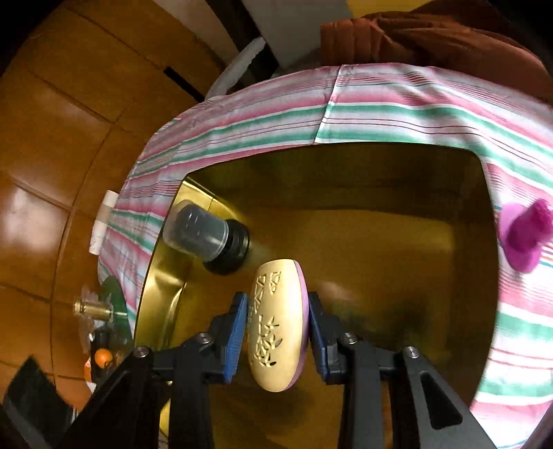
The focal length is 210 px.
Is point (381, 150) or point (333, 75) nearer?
point (381, 150)

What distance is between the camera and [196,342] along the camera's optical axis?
0.074 metres

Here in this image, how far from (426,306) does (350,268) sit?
0.062 meters

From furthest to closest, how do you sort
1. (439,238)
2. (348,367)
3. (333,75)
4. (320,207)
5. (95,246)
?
(95,246) > (333,75) > (320,207) > (439,238) > (348,367)

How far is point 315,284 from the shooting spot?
15.5cm

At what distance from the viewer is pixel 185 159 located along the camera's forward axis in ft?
1.164

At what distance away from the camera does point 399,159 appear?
0.109 meters

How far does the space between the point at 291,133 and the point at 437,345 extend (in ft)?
0.800

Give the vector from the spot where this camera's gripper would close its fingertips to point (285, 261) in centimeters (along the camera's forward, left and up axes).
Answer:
(-1.4, -0.5, 2.6)

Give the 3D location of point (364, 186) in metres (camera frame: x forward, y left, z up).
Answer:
(0.148, -0.068, 0.042)

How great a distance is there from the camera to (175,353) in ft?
0.233

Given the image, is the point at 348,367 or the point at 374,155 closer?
the point at 348,367

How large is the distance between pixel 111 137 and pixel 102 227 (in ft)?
1.242

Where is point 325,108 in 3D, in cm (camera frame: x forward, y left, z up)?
(20.7, -5.9, 15.3)

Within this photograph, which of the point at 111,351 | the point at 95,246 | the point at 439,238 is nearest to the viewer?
the point at 439,238

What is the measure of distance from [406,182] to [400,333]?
0.102m

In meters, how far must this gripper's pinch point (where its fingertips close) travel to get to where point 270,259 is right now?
0.057

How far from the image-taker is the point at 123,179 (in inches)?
27.52

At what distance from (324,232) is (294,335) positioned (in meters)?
0.092

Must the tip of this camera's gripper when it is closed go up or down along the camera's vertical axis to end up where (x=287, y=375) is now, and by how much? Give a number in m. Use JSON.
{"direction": "down", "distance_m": 0.031}

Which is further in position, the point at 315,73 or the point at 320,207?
the point at 315,73

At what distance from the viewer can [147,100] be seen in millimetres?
682

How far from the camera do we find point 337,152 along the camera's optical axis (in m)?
0.128

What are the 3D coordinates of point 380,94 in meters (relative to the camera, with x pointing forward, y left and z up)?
(0.175, -0.119, 0.165)

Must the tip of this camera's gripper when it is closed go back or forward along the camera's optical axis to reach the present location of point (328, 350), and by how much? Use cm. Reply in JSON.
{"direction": "back", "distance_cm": 5.6}

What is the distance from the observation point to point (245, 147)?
0.854ft

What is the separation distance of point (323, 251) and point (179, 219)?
0.118 m
